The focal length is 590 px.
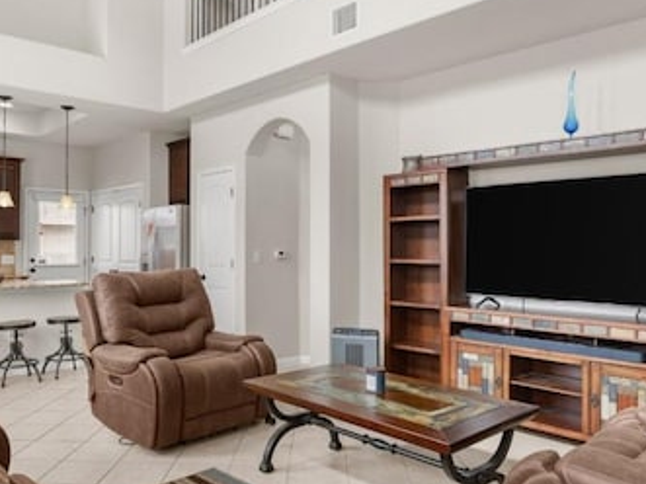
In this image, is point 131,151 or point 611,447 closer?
point 611,447

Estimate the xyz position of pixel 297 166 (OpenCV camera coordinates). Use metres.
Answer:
(-0.30, -0.84, 6.61)

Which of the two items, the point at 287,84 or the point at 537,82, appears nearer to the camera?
the point at 537,82

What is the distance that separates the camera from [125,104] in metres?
6.12

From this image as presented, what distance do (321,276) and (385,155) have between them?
127 cm

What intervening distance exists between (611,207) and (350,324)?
7.78ft

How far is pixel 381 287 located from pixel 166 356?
2.36m

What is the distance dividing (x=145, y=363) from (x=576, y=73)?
11.9 ft

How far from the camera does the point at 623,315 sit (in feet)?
13.4

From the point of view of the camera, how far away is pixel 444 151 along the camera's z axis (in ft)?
17.2

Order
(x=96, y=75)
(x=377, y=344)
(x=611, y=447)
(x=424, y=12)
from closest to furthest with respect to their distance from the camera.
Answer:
(x=611, y=447), (x=424, y=12), (x=377, y=344), (x=96, y=75)

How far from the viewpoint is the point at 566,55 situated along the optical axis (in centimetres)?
448

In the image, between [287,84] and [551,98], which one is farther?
[287,84]

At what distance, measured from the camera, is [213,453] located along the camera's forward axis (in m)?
3.55

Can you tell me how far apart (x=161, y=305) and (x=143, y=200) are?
151 inches

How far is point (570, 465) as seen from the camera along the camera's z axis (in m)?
1.99

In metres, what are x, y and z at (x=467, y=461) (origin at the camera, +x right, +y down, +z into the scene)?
(0.83, 1.28, 3.57)

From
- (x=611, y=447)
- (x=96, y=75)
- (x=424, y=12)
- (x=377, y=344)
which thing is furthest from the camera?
(x=96, y=75)

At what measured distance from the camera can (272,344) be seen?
6.38 m

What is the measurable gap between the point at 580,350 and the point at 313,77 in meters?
3.10

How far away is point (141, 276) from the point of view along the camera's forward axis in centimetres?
418

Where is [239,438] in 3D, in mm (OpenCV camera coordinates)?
(-553, 1270, 3835)

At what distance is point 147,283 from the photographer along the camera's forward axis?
4.17 meters
